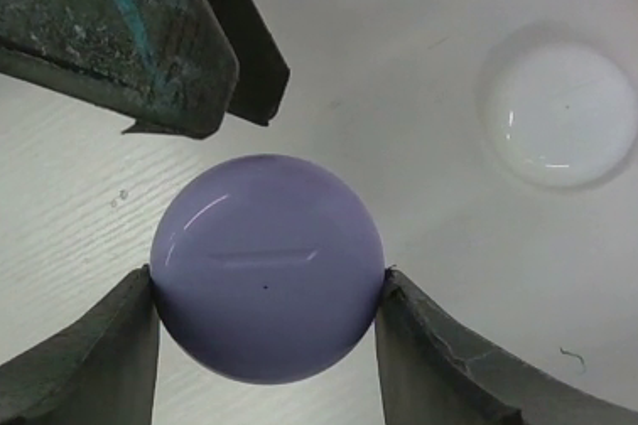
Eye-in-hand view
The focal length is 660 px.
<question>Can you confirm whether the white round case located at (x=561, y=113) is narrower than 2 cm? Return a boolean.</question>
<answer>False</answer>
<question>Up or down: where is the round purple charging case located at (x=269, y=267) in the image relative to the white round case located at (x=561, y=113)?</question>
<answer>down</answer>
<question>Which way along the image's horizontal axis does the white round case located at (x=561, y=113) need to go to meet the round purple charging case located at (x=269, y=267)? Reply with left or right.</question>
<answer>left</answer>
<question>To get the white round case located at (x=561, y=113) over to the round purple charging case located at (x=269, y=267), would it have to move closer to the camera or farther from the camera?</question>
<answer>closer</answer>
